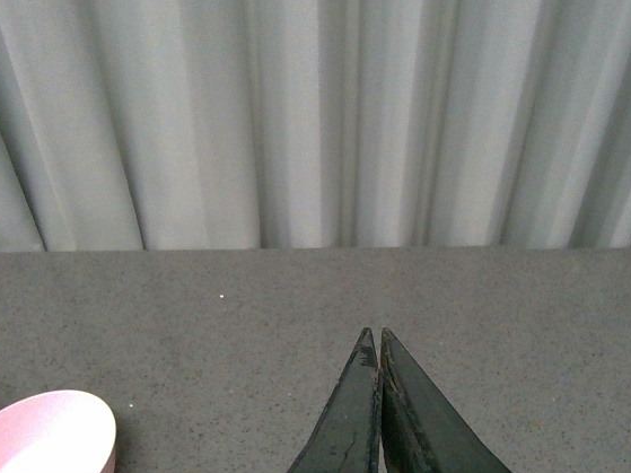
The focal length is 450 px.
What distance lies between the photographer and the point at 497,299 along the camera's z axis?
22.52 inches

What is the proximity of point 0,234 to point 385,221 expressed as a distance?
560 millimetres

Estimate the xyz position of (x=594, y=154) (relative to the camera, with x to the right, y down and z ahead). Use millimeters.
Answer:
(397, -117, 625)

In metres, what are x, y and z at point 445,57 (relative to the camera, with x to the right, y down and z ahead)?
(0.173, -0.240, 0.595)

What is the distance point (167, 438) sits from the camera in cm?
40.3

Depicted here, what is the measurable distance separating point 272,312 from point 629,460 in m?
0.383

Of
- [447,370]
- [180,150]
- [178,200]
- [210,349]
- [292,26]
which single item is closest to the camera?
[447,370]

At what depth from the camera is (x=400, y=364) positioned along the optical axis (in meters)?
0.086

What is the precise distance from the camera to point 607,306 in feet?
1.837

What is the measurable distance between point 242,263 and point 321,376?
23.9 cm

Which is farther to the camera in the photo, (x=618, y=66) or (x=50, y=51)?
(x=618, y=66)

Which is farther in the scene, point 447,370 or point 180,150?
point 180,150

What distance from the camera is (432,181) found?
0.688 metres

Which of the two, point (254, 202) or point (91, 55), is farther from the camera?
point (254, 202)

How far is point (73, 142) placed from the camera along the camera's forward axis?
0.571m

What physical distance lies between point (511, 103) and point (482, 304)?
0.265 metres

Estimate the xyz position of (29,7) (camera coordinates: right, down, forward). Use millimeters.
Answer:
(-306, -246, 488)

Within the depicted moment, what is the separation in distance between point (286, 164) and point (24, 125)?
1.108 ft

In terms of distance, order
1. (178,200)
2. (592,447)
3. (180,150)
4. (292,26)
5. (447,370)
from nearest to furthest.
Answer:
(592,447) → (447,370) → (292,26) → (180,150) → (178,200)

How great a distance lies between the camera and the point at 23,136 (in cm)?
58.9

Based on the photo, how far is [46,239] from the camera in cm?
67.5

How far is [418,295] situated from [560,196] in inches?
11.02

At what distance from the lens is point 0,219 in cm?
63.5
